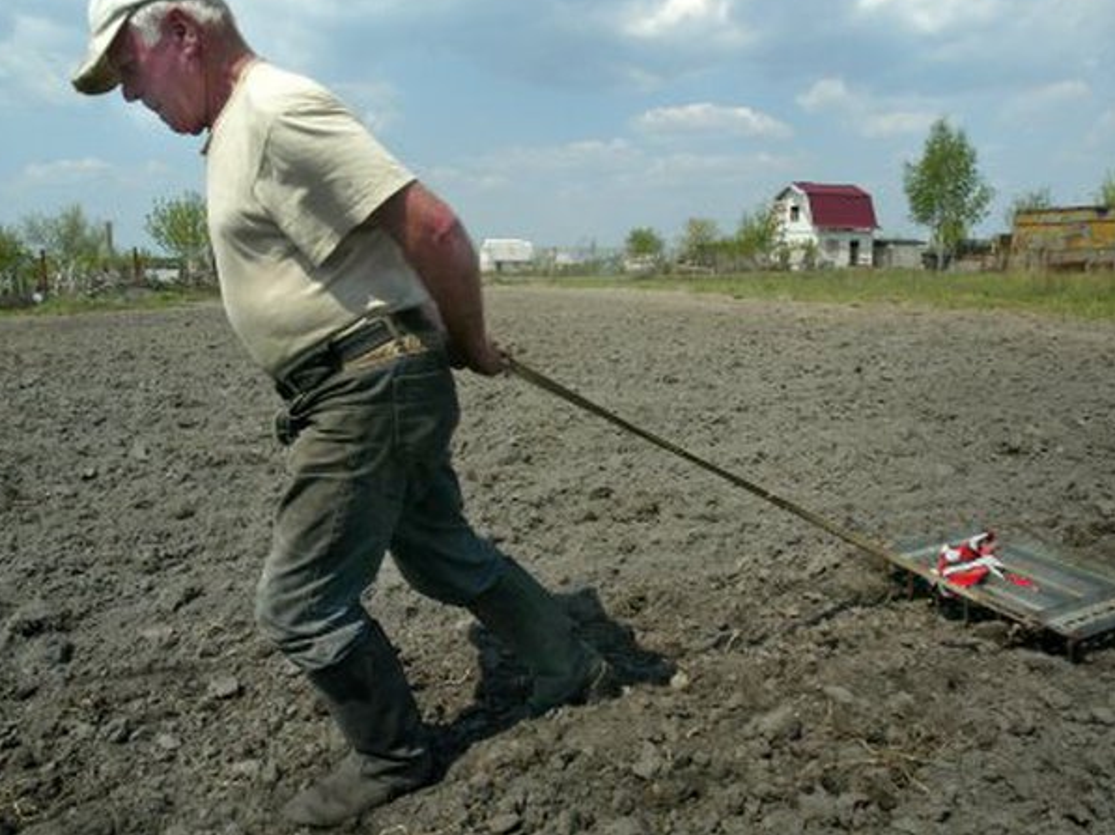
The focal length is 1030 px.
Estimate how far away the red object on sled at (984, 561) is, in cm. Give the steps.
Edges: (937, 575), (1021, 574)
Physical span ≈ 32.1 cm
Apparent span = √((1021 − 937)² + (575 − 574)²) = 84 px
Distance = focal length × physical span / apparent span = 1030 × 32.1 / 84 = 393.6 cm
